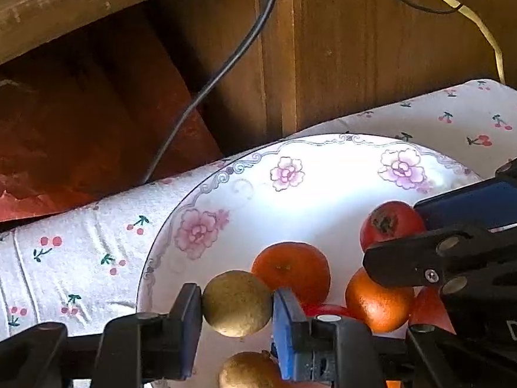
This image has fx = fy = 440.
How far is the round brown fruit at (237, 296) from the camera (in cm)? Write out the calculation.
Real span ≈ 2.5 cm
Edge pixels: (237, 270), (237, 338)
Span in pixels = 338 - 270 = 68 px
Distance = focal length * real span / span in pixels = 440 * 2.5 / 68 = 16.2 cm
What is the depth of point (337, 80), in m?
0.26
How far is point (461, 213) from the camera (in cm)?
15.7
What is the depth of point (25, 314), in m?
0.21
